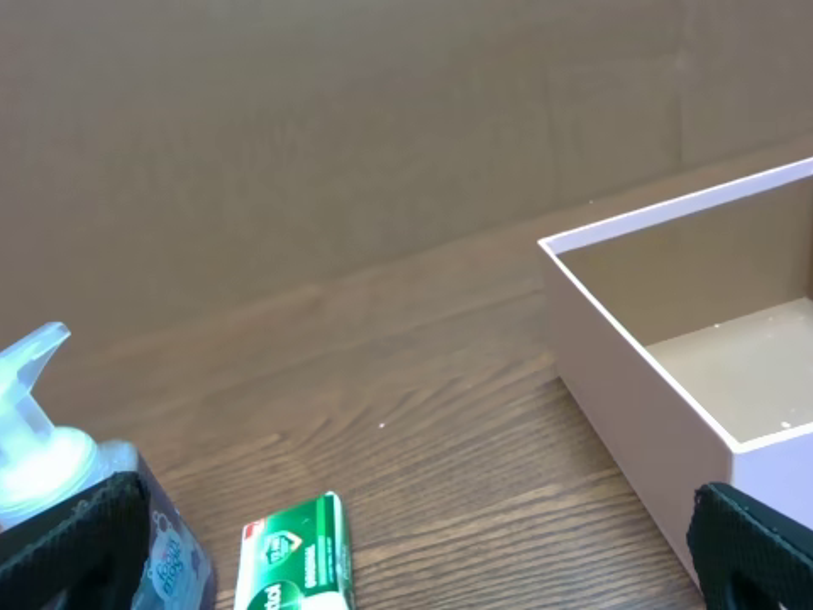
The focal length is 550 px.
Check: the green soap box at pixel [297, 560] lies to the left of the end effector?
yes
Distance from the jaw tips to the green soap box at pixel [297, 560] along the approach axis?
11.5 cm
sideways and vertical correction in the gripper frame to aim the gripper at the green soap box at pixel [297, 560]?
left: 6.2 cm; down: 15.7 cm
